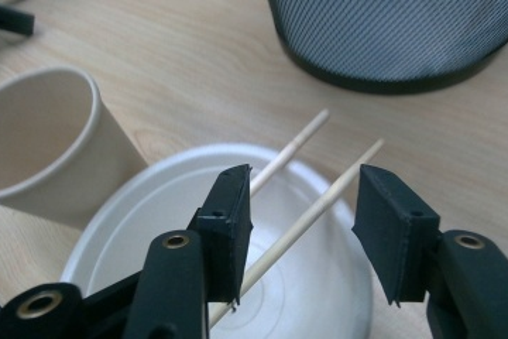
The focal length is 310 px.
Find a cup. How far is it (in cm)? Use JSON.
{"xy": [55, 175], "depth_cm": 12.5}
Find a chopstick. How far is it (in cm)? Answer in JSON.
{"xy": [319, 120], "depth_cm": 22.0}
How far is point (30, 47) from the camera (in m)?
0.331
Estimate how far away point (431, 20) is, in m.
0.168
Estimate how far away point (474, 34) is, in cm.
18.0
